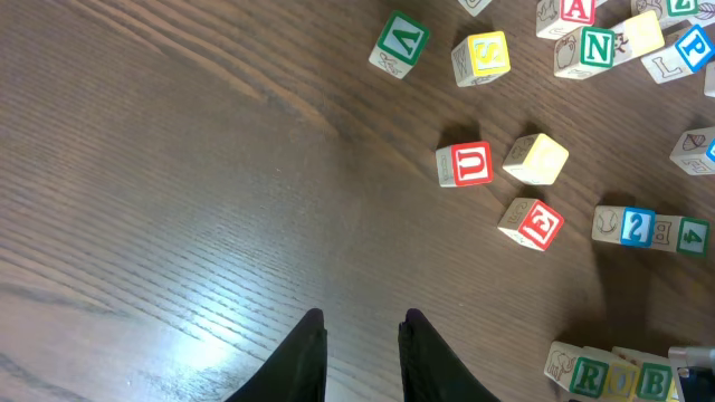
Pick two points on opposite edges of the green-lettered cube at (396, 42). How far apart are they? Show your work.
Real span ~ 3.0 cm
Edge pixels: (381, 35), (419, 55)
Span in pixels = sqrt((419 - 381)**2 + (55 - 35)**2) = 43 px
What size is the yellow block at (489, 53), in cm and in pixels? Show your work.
Real span ~ 2.9 cm
Edge pixels: (486, 34), (492, 73)
Span in pixels = sqrt((492 - 486)**2 + (73 - 34)**2) = 39 px
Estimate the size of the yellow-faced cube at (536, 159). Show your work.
Real span ~ 3.9 cm
Edge pixels: (514, 146), (559, 173)
Span in pixels = sqrt((559 - 514)**2 + (173 - 146)**2) = 52 px
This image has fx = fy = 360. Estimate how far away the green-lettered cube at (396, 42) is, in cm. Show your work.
Distance = focal length * real span / span in pixels = 360 * 3.0 / 43 = 25.1 cm
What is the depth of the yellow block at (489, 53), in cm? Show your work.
Distance = focal length * real span / span in pixels = 360 * 2.9 / 39 = 26.8 cm
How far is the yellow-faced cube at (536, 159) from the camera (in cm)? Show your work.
Distance = focal length * real span / span in pixels = 360 * 3.9 / 52 = 27.0 cm
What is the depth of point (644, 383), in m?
0.284
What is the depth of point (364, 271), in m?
0.285
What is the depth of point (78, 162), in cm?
25.1
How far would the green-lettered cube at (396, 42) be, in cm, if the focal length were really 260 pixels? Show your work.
Distance = focal length * real span / span in pixels = 260 * 3.0 / 43 = 18.1 cm
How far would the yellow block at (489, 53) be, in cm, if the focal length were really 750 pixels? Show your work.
Distance = focal length * real span / span in pixels = 750 * 2.9 / 39 = 55.8 cm
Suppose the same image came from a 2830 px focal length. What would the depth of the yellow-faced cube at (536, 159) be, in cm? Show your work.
Distance = focal length * real span / span in pixels = 2830 * 3.9 / 52 = 212.2 cm
